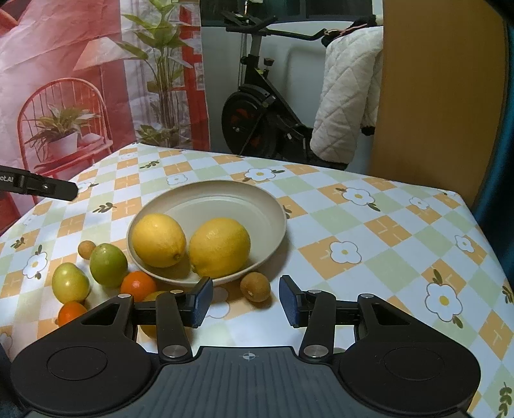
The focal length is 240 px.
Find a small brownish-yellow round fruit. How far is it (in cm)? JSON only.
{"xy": [254, 286], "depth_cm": 21.0}
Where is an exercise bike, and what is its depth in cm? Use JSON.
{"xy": [259, 123], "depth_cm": 121.3}
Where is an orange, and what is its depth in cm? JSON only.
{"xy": [70, 311], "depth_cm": 17.4}
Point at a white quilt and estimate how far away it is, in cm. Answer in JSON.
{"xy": [350, 93], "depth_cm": 60.6}
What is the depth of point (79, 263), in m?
0.27
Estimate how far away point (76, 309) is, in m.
0.18
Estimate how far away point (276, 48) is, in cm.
118.3
